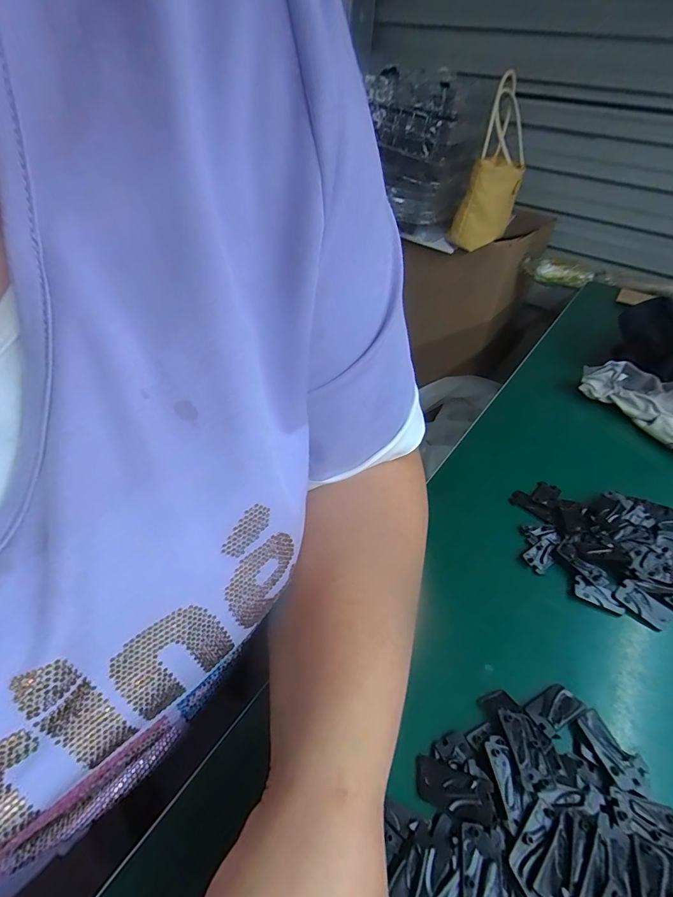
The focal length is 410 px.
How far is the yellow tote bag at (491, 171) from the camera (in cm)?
76.3
